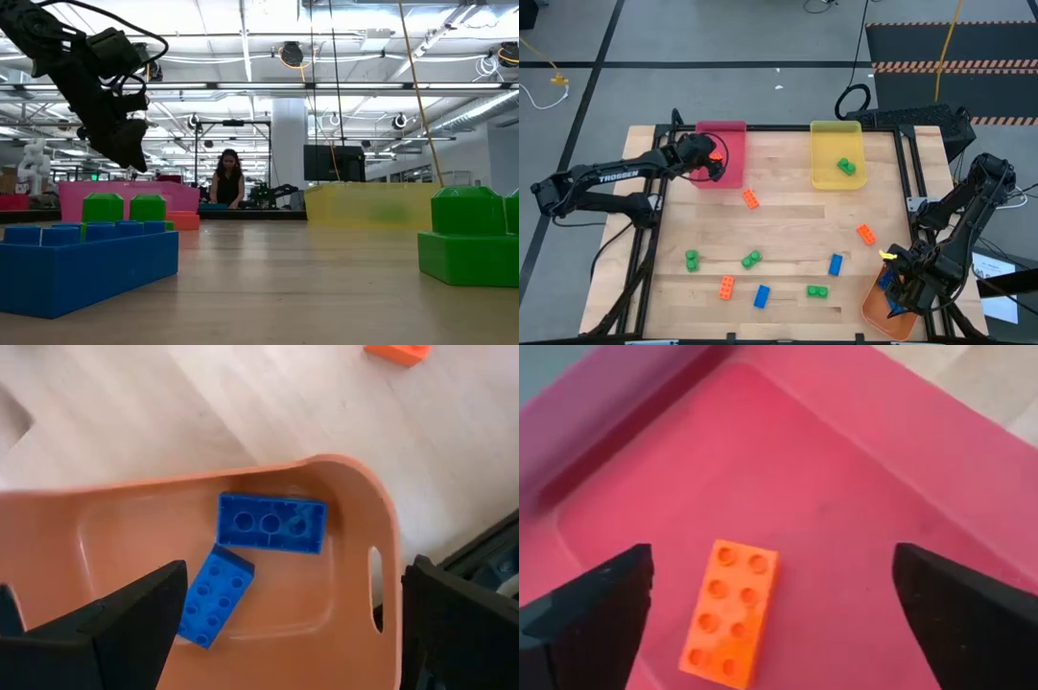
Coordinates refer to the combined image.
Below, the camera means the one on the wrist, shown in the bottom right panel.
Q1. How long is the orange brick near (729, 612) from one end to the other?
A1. Roughly 6.3 cm.

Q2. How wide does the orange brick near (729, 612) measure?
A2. Best guess: 3.2 cm.

